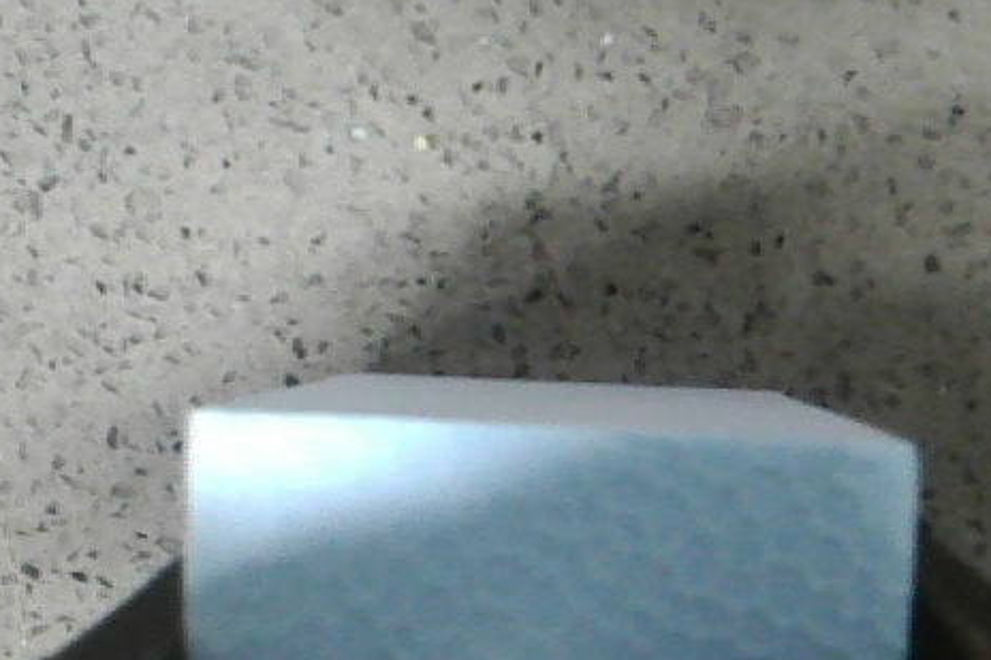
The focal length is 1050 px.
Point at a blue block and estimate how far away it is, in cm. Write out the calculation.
Location: (481, 599)
Opposite edges: (186, 596), (910, 596)
Apparent span = 910 - 186 = 724 px
Physical span: about 5.8 cm
Depth = focal length * physical span / apparent span = 1050 * 5.8 / 724 = 8.4 cm
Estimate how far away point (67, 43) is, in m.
0.15
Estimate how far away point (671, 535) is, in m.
0.08
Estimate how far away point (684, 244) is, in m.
0.15
